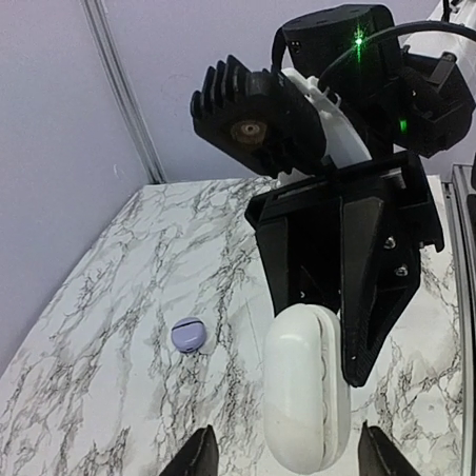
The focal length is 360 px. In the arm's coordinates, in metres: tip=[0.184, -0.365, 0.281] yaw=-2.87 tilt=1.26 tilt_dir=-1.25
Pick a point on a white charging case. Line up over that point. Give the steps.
White charging case: at (306, 390)
Spot straight below the gripper: (303, 470)
Gap right in the image ≈ 0.004 m
Gap up in the image ≈ 0.027 m
Image right, in the arm's axes = (cos(yaw), sin(yaw)) = (cos(-2.87), sin(-2.87)) = (-0.963, -0.268)
Image up, in the arm's axes = (-sin(yaw), cos(yaw)) = (0.268, -0.963)
Move = gap right · image right + gap up · image up = 0.004 · (-0.963, -0.268) + 0.027 · (0.268, -0.963) = (0.003, -0.027) m
New position = tip + move = (0.184, -0.365) + (0.003, -0.027) = (0.187, -0.392) m
Distance to move = √(0.003² + (-0.027)²) = 0.027 m
Lined up before the move (within 0.02 m)? 0.027 ≥ 0.02, so no
